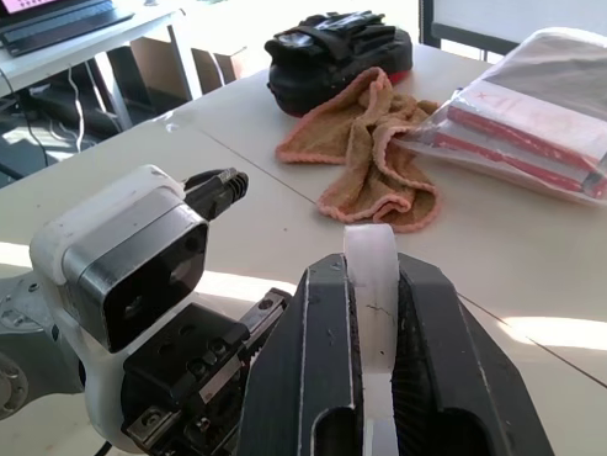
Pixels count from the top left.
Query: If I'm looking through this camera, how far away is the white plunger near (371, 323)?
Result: 8.5 centimetres.
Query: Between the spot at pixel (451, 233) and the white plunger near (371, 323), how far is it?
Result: 39.7 centimetres.
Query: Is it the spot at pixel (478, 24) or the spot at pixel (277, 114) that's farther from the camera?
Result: The spot at pixel (478, 24).
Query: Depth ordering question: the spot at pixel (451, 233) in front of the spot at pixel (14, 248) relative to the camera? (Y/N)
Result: Y.
